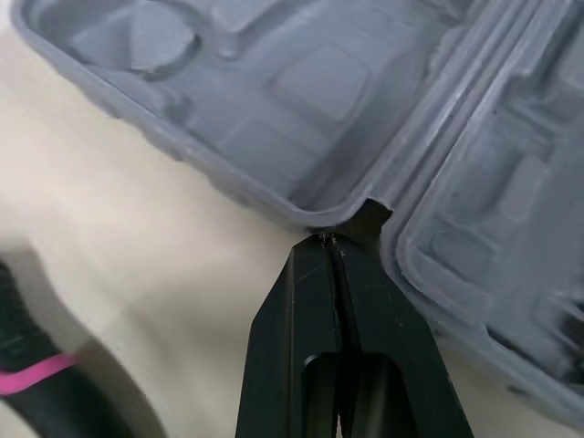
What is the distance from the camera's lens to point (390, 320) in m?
0.06

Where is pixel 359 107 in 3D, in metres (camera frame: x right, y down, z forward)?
(0.023, -0.038, 0.123)

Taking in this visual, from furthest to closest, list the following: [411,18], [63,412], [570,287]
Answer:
[411,18] → [570,287] → [63,412]

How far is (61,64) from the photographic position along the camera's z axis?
0.364 feet

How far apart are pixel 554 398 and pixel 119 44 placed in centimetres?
16.3

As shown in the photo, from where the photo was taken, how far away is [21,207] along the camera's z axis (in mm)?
109

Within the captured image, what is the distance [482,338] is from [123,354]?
0.306 feet

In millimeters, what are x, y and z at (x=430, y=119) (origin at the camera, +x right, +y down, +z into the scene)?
(42, -30, 108)

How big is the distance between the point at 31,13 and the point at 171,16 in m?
0.04

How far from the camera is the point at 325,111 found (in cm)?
12.2

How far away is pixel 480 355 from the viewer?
86 mm

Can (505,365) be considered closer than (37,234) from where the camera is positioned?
Yes

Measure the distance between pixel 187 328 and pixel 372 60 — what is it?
0.368 ft

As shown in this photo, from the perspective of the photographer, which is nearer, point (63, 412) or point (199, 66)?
point (63, 412)

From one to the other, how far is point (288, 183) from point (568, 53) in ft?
0.39

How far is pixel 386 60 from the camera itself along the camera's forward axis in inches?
5.24

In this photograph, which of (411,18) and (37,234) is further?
(411,18)

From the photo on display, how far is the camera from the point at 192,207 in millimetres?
112

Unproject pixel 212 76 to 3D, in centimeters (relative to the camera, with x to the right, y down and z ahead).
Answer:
(-2.8, -4.9, 12.3)

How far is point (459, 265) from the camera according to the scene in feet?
0.34

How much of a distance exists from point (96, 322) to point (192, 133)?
0.203 feet

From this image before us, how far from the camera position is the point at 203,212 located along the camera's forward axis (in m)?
0.11

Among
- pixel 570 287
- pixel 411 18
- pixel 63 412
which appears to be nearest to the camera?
pixel 63 412
